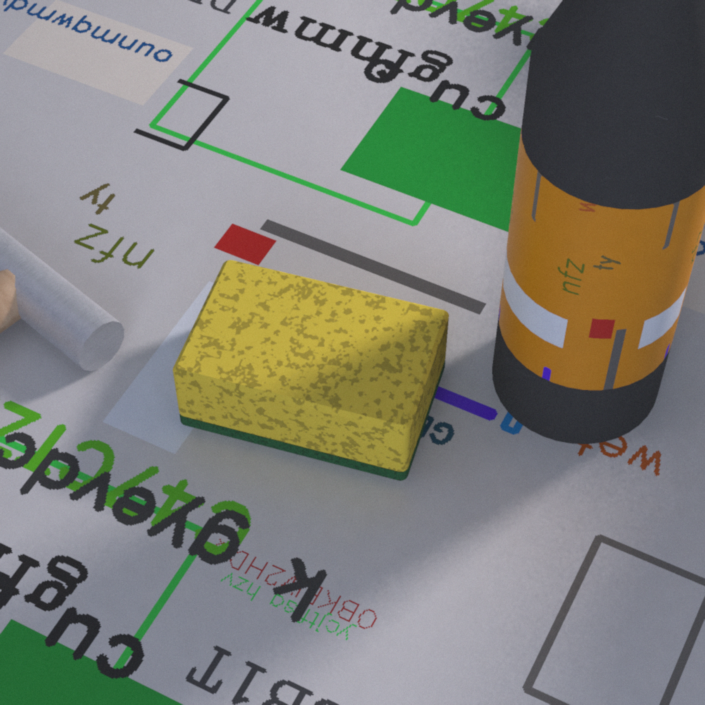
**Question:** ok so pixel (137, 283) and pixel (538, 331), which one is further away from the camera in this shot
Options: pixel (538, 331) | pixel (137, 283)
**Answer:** pixel (137, 283)

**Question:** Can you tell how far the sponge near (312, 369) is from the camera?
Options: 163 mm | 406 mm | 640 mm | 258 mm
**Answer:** 640 mm

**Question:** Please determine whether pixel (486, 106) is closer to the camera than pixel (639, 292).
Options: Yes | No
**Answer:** No

